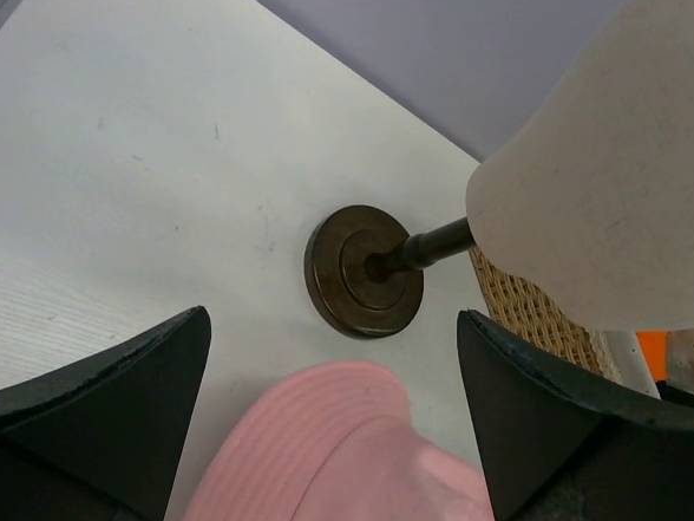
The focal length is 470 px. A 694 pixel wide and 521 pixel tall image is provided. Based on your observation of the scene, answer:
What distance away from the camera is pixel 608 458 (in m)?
0.062

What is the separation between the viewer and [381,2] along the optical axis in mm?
526

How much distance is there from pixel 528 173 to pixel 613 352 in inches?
12.70

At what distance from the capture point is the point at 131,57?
0.447m

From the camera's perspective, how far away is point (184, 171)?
450 mm

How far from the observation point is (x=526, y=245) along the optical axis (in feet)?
1.012

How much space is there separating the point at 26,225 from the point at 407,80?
1.541ft

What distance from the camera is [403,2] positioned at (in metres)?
0.521

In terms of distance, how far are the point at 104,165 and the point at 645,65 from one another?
40.7cm

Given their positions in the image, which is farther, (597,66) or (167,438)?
(597,66)

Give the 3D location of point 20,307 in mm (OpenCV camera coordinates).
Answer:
(-249, 36, 352)

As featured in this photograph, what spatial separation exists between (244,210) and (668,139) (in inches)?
14.37

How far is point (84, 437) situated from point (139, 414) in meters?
0.020

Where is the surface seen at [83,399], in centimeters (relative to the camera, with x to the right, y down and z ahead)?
(-4.5, 2.4, 7.9)

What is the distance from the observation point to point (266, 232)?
19.03 inches

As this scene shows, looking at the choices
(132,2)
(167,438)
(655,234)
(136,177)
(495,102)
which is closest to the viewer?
(167,438)

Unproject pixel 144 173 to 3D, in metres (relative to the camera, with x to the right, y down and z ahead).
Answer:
(-0.187, -0.081, 0.429)

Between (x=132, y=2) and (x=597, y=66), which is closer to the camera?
(x=597, y=66)

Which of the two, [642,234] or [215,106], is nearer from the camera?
[642,234]

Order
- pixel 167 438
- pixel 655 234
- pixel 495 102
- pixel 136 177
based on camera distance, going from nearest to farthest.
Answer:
pixel 167 438 → pixel 655 234 → pixel 136 177 → pixel 495 102

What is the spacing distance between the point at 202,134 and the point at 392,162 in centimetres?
24.8

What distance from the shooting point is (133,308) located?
0.396m

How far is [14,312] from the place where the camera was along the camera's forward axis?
34.9cm
